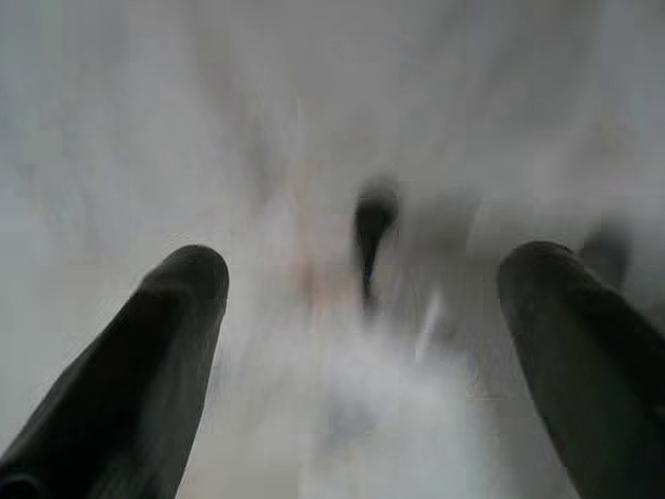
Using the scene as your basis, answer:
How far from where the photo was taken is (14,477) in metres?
0.052

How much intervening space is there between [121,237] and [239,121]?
24.0cm

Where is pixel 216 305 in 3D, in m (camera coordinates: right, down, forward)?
(-0.025, 0.012, 0.093)

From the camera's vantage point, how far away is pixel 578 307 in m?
0.075

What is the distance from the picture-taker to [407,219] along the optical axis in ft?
1.913

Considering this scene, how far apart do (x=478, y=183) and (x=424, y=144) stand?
0.089 metres

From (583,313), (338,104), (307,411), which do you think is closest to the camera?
(583,313)

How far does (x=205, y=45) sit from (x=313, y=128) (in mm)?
179

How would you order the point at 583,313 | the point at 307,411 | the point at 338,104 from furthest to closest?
the point at 307,411, the point at 338,104, the point at 583,313

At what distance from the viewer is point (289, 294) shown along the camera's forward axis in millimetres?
613

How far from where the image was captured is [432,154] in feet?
1.861

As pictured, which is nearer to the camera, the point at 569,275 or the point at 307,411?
the point at 569,275

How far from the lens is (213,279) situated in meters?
0.092

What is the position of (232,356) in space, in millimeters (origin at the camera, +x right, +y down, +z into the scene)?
(-149, 158, 636)

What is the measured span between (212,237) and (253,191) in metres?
0.089

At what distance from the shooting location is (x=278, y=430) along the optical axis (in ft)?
2.135

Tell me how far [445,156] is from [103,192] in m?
0.480

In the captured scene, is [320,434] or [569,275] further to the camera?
[320,434]

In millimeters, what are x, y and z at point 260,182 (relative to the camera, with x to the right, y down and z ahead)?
(-99, -92, 589)

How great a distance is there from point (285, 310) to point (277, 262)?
70mm

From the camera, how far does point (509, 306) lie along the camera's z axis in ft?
0.324

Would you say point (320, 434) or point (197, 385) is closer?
point (197, 385)

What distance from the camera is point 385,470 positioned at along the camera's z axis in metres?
0.648
